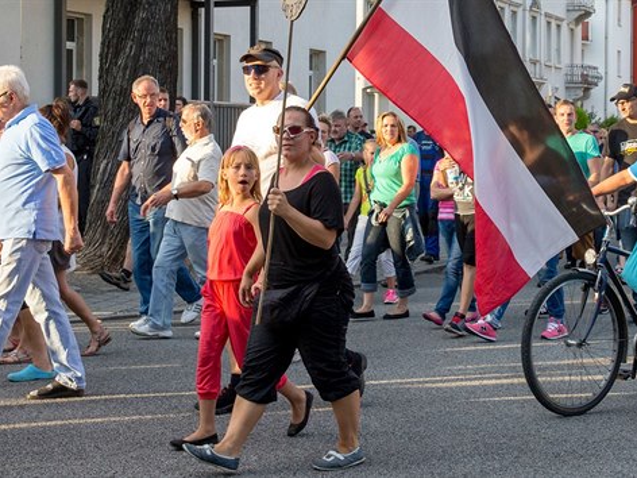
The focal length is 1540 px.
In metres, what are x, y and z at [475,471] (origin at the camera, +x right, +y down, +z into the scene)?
(0.70, 1.03, 6.80)

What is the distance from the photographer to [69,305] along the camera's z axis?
33.6ft

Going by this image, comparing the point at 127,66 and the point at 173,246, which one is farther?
the point at 127,66

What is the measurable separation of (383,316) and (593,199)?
5640 millimetres

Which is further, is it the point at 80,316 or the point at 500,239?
the point at 80,316

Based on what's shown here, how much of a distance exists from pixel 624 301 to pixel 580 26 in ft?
206

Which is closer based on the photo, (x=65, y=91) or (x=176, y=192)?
(x=176, y=192)

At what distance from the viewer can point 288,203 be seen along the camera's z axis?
655 centimetres

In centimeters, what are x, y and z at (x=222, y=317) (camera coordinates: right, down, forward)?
(-46, 38, 741)

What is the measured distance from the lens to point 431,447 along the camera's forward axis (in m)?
7.36

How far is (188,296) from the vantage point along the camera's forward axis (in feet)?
39.8

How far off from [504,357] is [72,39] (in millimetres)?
17654

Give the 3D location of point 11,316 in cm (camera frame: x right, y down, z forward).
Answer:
(-162, 41, 818)

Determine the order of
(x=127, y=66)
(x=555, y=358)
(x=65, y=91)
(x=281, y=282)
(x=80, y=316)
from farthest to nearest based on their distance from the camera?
(x=65, y=91) → (x=127, y=66) → (x=80, y=316) → (x=555, y=358) → (x=281, y=282)

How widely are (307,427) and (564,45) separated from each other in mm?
59957

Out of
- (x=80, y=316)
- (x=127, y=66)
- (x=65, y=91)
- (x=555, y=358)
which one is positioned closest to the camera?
(x=555, y=358)

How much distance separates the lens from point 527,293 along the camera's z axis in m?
15.3

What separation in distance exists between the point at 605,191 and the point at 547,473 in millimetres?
2127

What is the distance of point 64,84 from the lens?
25400 millimetres

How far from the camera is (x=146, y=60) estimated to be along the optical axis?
15.7 meters

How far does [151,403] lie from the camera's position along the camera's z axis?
8.55 meters

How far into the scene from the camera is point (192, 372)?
31.9ft

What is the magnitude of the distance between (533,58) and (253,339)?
181 ft
